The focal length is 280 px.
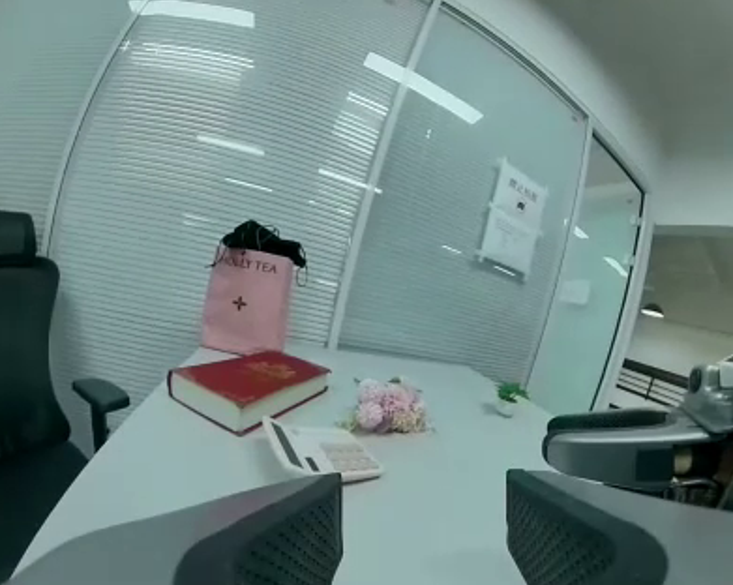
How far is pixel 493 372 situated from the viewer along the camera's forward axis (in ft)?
4.229

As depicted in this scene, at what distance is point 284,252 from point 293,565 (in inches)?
31.27

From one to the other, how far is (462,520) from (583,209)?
194.4 centimetres

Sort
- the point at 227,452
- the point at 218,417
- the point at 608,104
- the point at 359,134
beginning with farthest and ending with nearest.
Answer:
the point at 608,104 > the point at 359,134 > the point at 218,417 > the point at 227,452

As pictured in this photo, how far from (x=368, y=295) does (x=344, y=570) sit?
94.5cm

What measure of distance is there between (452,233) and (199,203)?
956mm

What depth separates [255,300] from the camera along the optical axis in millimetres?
740

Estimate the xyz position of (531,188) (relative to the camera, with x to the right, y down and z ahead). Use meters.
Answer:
(0.802, -0.556, 1.264)

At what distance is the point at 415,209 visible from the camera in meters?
1.126

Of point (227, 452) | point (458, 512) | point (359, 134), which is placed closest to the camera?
point (458, 512)

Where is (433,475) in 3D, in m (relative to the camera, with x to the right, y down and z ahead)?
(0.093, 0.271, 0.357)

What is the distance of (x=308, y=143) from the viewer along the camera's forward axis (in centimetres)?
99.6

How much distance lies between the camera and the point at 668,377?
151.1 centimetres

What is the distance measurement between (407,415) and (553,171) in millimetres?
1540

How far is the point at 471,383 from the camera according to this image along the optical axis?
921 millimetres

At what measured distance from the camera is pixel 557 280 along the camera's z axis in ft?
4.451

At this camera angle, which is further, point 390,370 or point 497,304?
point 497,304

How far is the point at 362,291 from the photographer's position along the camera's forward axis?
109.3 cm

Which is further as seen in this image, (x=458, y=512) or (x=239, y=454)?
(x=239, y=454)

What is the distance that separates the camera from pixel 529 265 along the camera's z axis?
4.249 feet

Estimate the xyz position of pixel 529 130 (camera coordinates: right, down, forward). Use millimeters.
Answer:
(795, -878, 1250)

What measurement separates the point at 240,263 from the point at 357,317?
0.493m
